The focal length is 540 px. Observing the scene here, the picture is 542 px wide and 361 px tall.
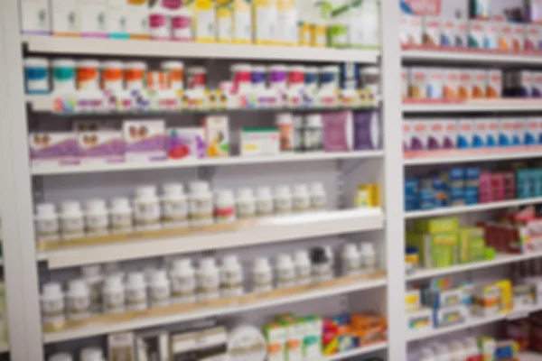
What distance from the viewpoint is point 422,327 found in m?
3.34

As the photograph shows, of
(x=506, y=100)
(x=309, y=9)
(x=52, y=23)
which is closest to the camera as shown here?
(x=52, y=23)

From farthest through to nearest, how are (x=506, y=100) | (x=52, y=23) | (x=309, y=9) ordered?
(x=506, y=100) > (x=309, y=9) > (x=52, y=23)

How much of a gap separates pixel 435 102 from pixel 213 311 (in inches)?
71.3

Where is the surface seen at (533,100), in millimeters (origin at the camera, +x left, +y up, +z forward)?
(-1764, 537, 3623)

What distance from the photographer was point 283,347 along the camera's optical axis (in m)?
2.88

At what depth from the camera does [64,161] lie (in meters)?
2.41

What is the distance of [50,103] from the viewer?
233cm

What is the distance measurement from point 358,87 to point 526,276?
208 centimetres

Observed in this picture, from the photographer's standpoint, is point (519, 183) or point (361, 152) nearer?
point (361, 152)

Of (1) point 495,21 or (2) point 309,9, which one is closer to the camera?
(2) point 309,9

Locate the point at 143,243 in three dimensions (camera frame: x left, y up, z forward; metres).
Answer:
(0.60, -0.29, 2.53)

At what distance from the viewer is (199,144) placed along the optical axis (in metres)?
2.65

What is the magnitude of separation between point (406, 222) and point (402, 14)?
135 cm

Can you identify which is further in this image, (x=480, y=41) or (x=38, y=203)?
(x=480, y=41)

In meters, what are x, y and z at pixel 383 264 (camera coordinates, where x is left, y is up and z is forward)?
(-0.67, -0.50, 3.19)

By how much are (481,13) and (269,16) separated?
5.20 ft

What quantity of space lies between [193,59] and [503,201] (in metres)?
2.20

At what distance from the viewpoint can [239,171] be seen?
123 inches

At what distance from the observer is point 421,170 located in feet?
12.3

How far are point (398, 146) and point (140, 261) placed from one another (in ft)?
5.26

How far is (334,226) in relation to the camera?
2938 millimetres

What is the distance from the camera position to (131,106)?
247 centimetres
